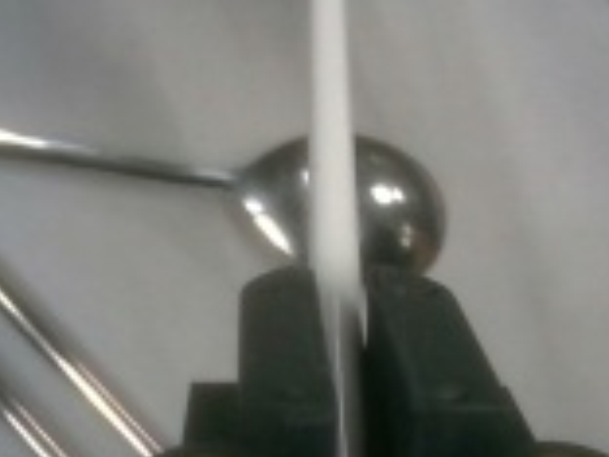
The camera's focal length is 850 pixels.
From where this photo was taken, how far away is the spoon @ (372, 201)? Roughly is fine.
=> 0.21 m
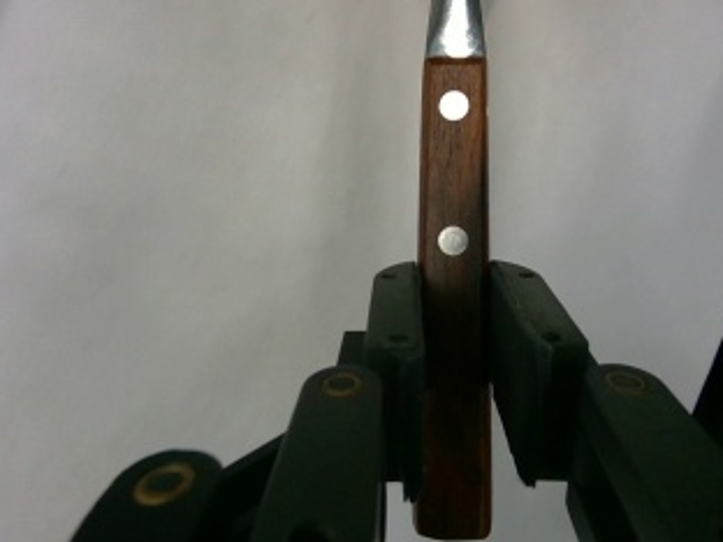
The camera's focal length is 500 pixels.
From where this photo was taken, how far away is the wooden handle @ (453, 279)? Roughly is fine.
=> 0.09 m
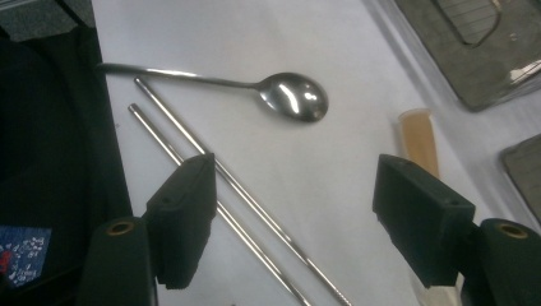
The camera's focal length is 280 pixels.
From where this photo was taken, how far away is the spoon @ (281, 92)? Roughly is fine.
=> 0.20 m
